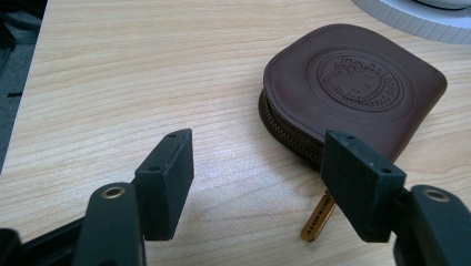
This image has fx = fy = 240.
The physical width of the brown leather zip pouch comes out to 8.6 centimetres.
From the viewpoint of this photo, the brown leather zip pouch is 13.7 centimetres away.
